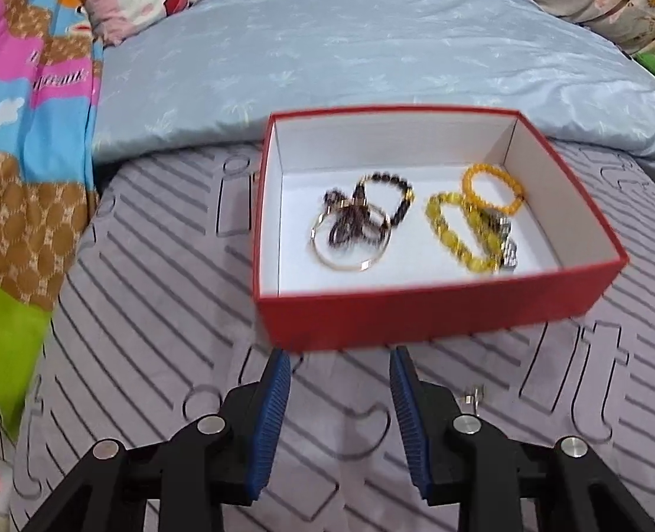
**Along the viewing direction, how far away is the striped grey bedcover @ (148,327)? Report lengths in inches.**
9.1

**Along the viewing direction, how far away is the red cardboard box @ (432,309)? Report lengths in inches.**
7.3

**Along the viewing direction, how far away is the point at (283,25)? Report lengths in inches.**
21.2

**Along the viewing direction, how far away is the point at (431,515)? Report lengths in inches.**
6.2

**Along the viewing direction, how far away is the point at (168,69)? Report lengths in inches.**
17.1

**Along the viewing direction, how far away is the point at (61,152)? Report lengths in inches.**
12.4

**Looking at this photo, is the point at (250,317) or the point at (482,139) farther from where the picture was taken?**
point at (482,139)

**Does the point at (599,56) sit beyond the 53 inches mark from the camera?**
no

